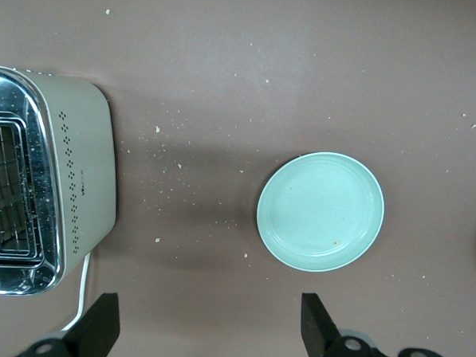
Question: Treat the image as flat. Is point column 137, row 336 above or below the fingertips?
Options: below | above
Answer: below

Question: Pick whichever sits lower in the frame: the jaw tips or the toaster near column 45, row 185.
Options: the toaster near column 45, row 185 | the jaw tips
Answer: the jaw tips

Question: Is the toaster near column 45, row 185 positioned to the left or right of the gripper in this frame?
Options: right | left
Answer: left

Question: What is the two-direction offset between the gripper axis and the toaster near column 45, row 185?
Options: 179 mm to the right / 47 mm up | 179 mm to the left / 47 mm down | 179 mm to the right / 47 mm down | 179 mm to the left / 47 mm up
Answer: 179 mm to the left / 47 mm up

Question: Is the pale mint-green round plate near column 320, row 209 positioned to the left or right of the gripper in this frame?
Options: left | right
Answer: right

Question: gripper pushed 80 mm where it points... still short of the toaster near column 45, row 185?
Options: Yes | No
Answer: Yes

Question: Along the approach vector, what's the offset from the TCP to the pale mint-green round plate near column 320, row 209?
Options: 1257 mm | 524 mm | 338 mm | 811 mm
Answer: 338 mm

